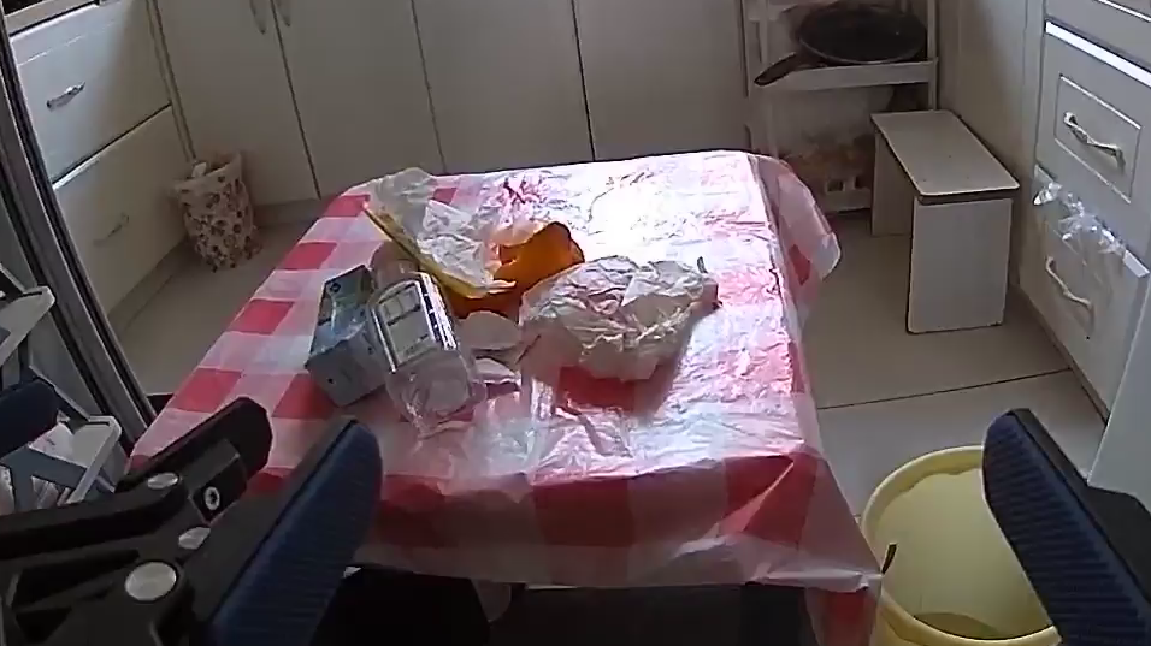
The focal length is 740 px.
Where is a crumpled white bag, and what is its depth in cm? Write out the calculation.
Location: (624, 315)
Opposite edges: (521, 313), (695, 324)
Size in pixels = √((695 - 521)² + (324 - 313)²) = 174 px
Physical size ≈ 12.8 cm
Distance = focal length · physical size / size in pixels = 740 · 12.8 / 174 = 54.4 cm
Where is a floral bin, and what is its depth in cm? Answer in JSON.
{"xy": [220, 213], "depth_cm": 157.3}
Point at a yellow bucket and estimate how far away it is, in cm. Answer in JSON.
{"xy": [937, 604], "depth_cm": 62.5}
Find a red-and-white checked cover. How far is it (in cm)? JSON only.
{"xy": [684, 448], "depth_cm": 42.0}
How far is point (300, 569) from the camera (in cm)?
8.4
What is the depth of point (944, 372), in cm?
109.7
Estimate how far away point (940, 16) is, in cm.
137.1
